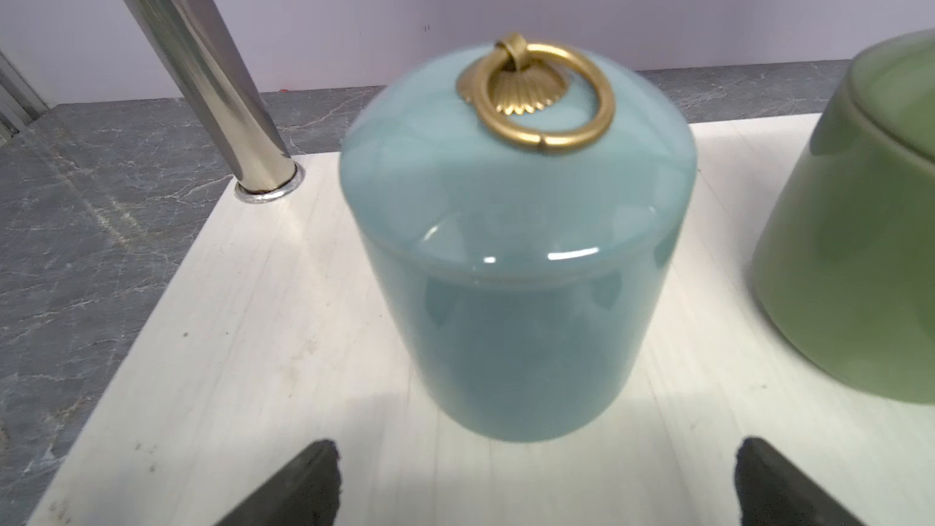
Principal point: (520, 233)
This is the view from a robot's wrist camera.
the fingertips are the origin. camera axes are x forward, y left, z up. where is the glossy green ceramic canister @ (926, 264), in centimetres?
Answer: -0.1, -9.3, 4.4
